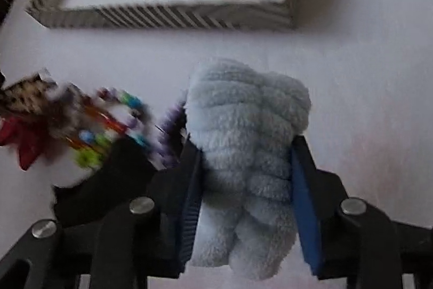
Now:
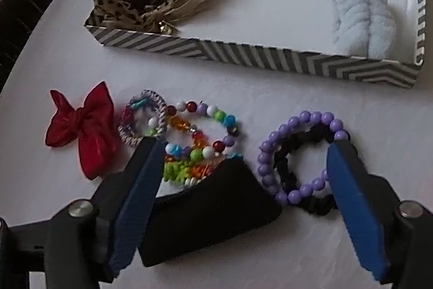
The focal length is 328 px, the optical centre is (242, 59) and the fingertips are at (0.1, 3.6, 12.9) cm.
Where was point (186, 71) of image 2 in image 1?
[108, 43]
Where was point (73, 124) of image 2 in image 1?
[16, 121]
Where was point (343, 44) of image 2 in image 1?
out of view
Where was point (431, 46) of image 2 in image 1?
out of view
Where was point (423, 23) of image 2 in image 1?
out of view
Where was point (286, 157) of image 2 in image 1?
[180, 130]
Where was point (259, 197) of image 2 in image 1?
[131, 170]
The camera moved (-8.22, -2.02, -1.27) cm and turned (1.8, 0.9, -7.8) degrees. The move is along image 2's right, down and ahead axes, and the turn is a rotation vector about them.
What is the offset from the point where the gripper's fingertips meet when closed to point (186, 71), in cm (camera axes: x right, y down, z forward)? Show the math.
In image 1: (108, 43)
Lens distortion: too large to triangulate
Estimated depth: about 30.1 cm
Right of the camera = (x - centre x) * depth / focal length = (186 - 242) * 30.1 / 328 = -5.1 cm
Down from the camera = (y - centre y) * depth / focal length = (71 - 59) * 30.1 / 328 = 1.1 cm
Offset = (right, down, depth) - fingertips = (-5.1, 1.1, 30.1) - (0.1, 3.6, 12.9) = (-5.2, -2.5, 17.2) cm
Between the fingers? no
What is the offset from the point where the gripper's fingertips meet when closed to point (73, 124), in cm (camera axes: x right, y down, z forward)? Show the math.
In image 1: (16, 121)
Lens distortion: too large to triangulate
Estimated depth: about 27.9 cm
Right of the camera: about -16.1 cm
Down from the camera: about 6.3 cm
Offset = (right, down, depth) - fingertips = (-16.1, 6.3, 27.9) - (0.1, 3.6, 12.9) = (-16.2, 2.7, 15.0) cm
Between the fingers? no
